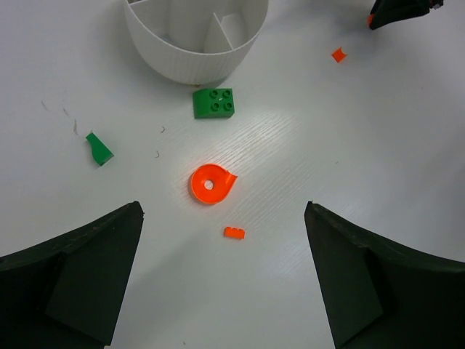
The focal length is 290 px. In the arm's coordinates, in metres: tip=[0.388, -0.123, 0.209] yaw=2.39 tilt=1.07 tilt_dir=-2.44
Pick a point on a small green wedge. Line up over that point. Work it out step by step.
Small green wedge: pixel (99, 149)
Spot straight below the gripper: (192, 220)
Offset right in the image ~ -0.105 m
Offset up in the image ~ 0.076 m
Image right, in the arm's axes = (cos(yaw), sin(yaw)) = (cos(2.39), sin(2.39)) = (-0.731, 0.683)
Image up, in the arm's axes = (-sin(yaw), cos(yaw)) = (-0.683, -0.731)
Move = offset right * image right + offset up * image up = -0.105 * (-0.731, 0.683) + 0.076 * (-0.683, -0.731) = (0.025, -0.127) m
New position = tip + move = (0.388, -0.123) + (0.025, -0.127) = (0.413, -0.250) m
Distance to move = sqrt(0.025**2 + (-0.127)**2) = 0.129 m
Lined up already (within 0.02 m)? 0.129 >= 0.02, so no
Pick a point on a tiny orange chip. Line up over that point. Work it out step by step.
Tiny orange chip: pixel (234, 233)
Spot straight below the gripper: (192, 220)
Offset right in the image ~ 0.051 m
Offset up in the image ~ -0.015 m
Image right, in the arm's axes = (cos(yaw), sin(yaw)) = (cos(2.39), sin(2.39)) = (-0.731, 0.683)
Image up, in the arm's axes = (-sin(yaw), cos(yaw)) = (-0.683, -0.731)
Move = offset right * image right + offset up * image up = 0.051 * (-0.731, 0.683) + (-0.015) * (-0.683, -0.731) = (-0.027, 0.046) m
New position = tip + move = (0.388, -0.123) + (-0.027, 0.046) = (0.361, -0.077) m
Distance to move = sqrt((-0.027)**2 + 0.046**2) = 0.053 m
Lined up already (within 0.02 m)? 0.053 >= 0.02, so no
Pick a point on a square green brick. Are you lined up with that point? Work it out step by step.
Square green brick: pixel (214, 102)
Spot straight below the gripper: (192, 220)
Offset right in the image ~ 0.022 m
Offset up in the image ~ 0.141 m
Image right, in the arm's axes = (cos(yaw), sin(yaw)) = (cos(2.39), sin(2.39)) = (-0.731, 0.683)
Image up, in the arm's axes = (-sin(yaw), cos(yaw)) = (-0.683, -0.731)
Move = offset right * image right + offset up * image up = 0.022 * (-0.731, 0.683) + 0.141 * (-0.683, -0.731) = (-0.112, -0.088) m
New position = tip + move = (0.388, -0.123) + (-0.112, -0.088) = (0.276, -0.211) m
Distance to move = sqrt((-0.112)**2 + (-0.088)**2) = 0.142 m
Lined up (within 0.02 m)? 0.142 >= 0.02, so no
